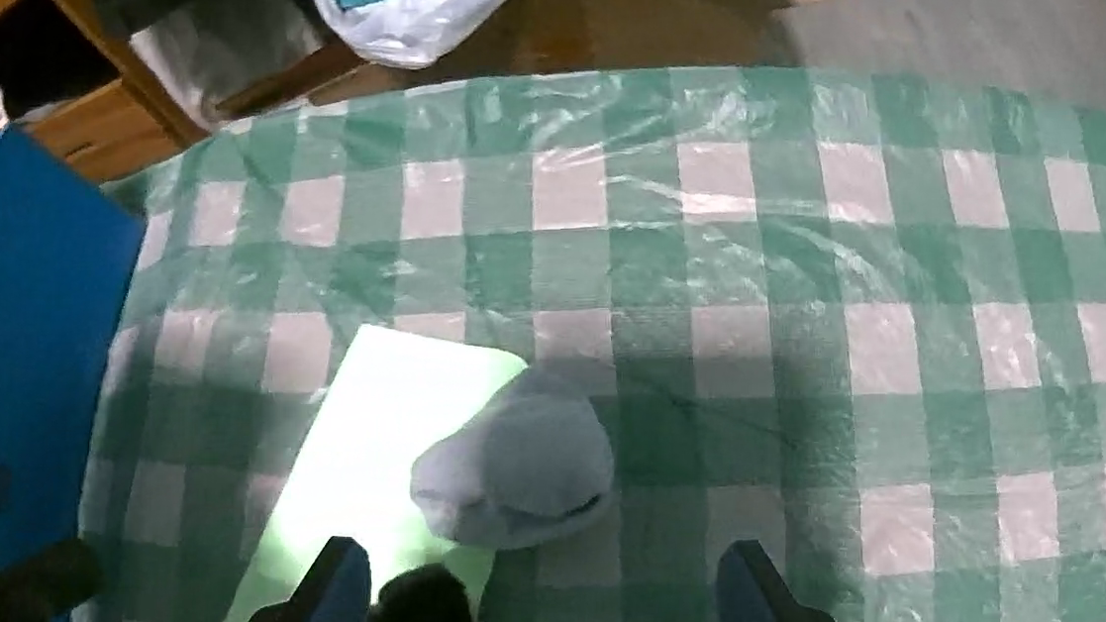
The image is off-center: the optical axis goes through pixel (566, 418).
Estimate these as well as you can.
Operator: Suppose the camera sits at the origin with axes x right, y down, z forward. Where, in cm, is the grey sock?
Robot: -0.5, 2.2, 17.2
